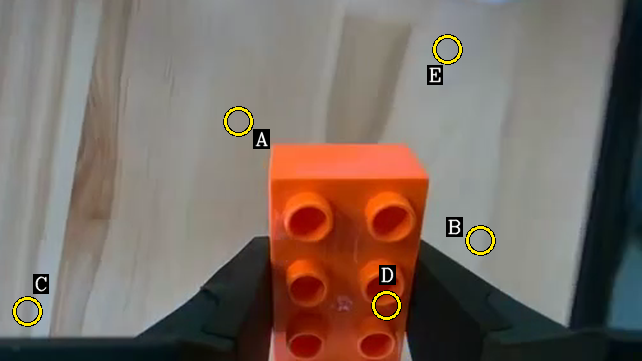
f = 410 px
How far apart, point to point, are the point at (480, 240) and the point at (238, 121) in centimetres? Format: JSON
{"result_cm": 12.4}

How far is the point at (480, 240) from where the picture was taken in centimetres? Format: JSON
{"result_cm": 19.7}

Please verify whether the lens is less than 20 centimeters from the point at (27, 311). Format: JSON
{"result": true}

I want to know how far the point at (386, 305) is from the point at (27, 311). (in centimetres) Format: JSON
{"result_cm": 14.5}

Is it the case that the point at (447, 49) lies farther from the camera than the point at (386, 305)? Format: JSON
{"result": true}

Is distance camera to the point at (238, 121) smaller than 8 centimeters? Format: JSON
{"result": false}

